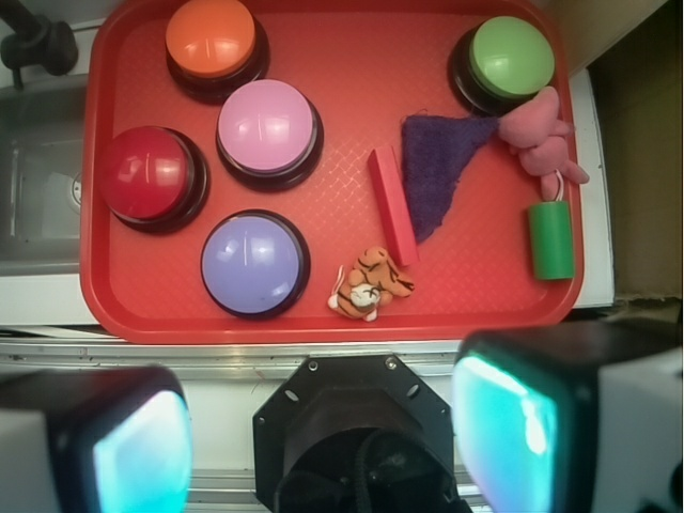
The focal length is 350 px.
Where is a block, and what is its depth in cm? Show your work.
Pixel: (392, 206)
Endpoints: (377, 147), (407, 265)
Size in the image = sqrt((407 - 377)^2 + (265 - 147)^2) = 122 px
Actual size: about 9.1 cm
Depth = focal length * actual size / size in the image = 350 * 9.1 / 122 = 26.1 cm
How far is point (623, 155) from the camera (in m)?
0.294
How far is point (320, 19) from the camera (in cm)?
29.6
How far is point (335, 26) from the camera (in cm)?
29.6
